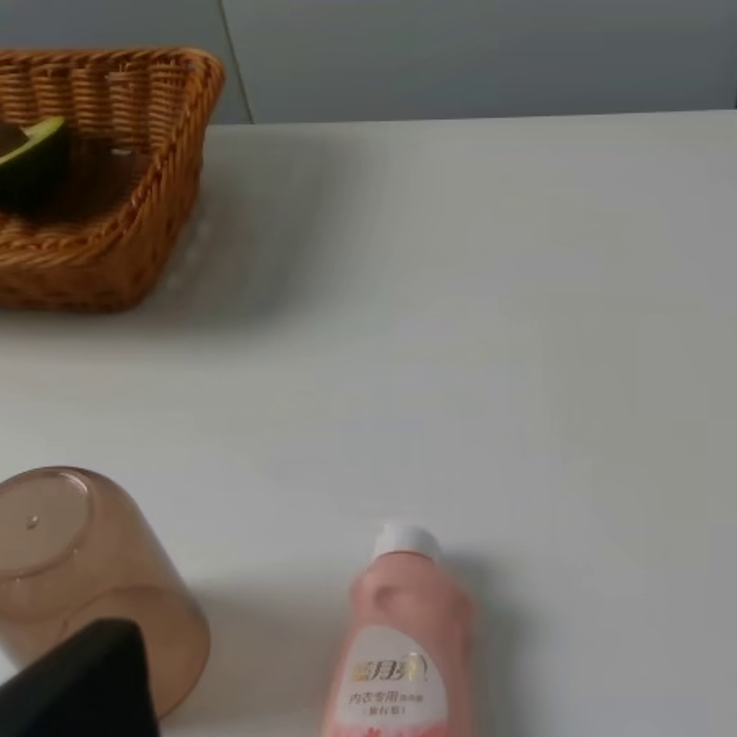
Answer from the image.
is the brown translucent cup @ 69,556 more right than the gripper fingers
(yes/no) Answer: No.
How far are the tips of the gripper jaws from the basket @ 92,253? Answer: 0.437 meters.
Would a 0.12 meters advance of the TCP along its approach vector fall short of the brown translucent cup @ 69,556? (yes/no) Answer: Yes.
